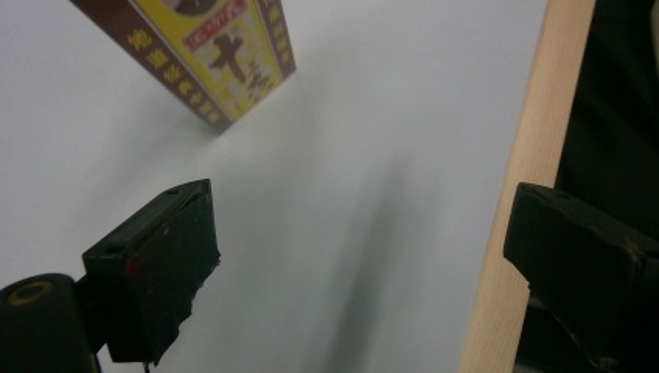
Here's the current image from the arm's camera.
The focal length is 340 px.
Less than 9 cm from the camera: is that where point (274, 291) is? -> nope
From where this photo was taken, how far away is point (606, 271), in centimetres? Number only. -> 6.4
Pick the nearer of point (232, 181) and point (563, 229). -> point (563, 229)
